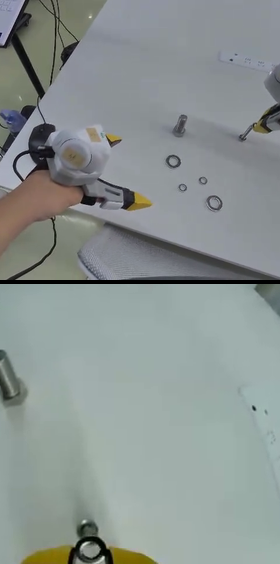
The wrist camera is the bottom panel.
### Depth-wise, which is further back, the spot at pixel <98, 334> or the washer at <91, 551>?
the spot at pixel <98, 334>

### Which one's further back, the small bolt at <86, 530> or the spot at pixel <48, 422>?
the spot at pixel <48, 422>

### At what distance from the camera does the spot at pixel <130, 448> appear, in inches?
8.4 in

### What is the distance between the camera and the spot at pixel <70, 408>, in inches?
8.3 in

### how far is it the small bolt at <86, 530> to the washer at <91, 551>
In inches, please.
2.4 in

